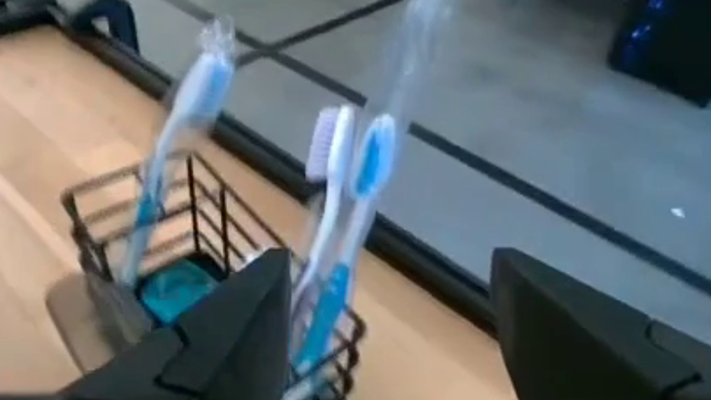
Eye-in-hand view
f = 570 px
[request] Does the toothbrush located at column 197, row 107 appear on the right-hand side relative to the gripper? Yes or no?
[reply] no
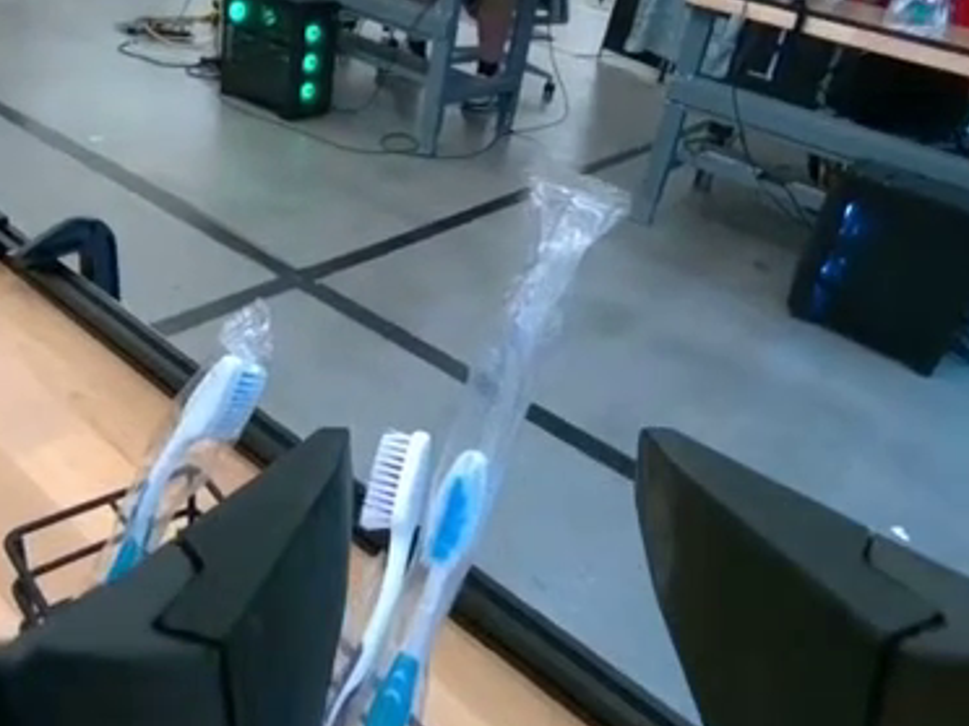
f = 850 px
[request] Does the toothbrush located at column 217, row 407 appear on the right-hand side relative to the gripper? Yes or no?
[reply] no
